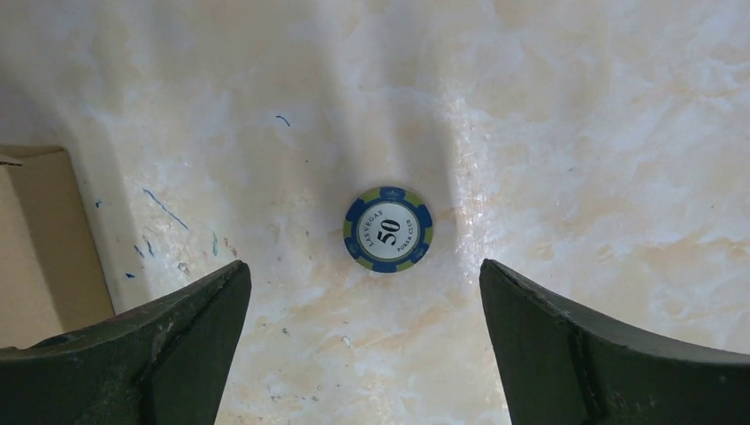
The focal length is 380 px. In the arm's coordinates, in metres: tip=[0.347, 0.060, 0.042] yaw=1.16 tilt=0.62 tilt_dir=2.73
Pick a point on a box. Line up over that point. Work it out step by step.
Box: at (56, 301)
Where the gripper would land: (366, 246)
Offset right in the picture ≈ -0.120 m
Offset up in the picture ≈ -0.014 m
Picture right, in the arm's axes = (cos(yaw), sin(yaw)) = (cos(1.16), sin(1.16)) = (0.399, 0.917)
Picture up, in the arm's axes = (-sin(yaw), cos(yaw)) = (-0.917, 0.399)
Move = offset right × picture right + offset up × picture up = -0.120 × (0.399, 0.917) + (-0.014) × (-0.917, 0.399) = (-0.035, -0.116) m
Target = tip + move = (0.347, 0.060) + (-0.035, -0.116) = (0.312, -0.056) m
Distance to move = √((-0.035)² + (-0.116)²) = 0.121 m
Lined up before moving (within 0.02 m)? 0.121 ≥ 0.02, so no
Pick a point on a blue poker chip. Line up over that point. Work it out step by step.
Blue poker chip: at (389, 219)
Where the gripper would land: (366, 246)
Offset right in the picture ≈ 0.011 m
Offset up in the picture ≈ 0.013 m
Picture right, in the arm's axes = (cos(yaw), sin(yaw)) = (cos(1.16), sin(1.16)) = (0.399, 0.917)
Picture up, in the arm's axes = (-sin(yaw), cos(yaw)) = (-0.917, 0.399)
Move = offset right × picture right + offset up × picture up = 0.011 × (0.399, 0.917) + 0.013 × (-0.917, 0.399) = (-0.008, 0.015) m
Target = tip + move = (0.347, 0.060) + (-0.008, 0.015) = (0.339, 0.075) m
Distance to move = √((-0.008)² + 0.015²) = 0.017 m
Lined up before moving (within 0.02 m)? 0.017 < 0.02, so yes
